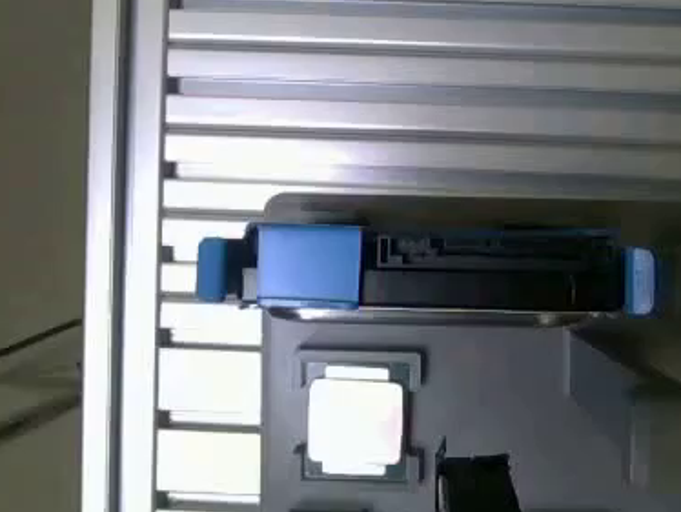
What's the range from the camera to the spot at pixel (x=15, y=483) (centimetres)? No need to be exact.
121 cm from the camera.
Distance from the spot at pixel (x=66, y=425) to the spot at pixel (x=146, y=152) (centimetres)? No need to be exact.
approx 96 cm
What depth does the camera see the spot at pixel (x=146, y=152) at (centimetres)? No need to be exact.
Roughly 35 cm.
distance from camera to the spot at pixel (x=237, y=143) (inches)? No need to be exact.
Somewhere near 14 in.
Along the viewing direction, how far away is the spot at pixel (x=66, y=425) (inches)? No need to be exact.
47 in, roughly.
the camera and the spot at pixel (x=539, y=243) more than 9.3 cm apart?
yes
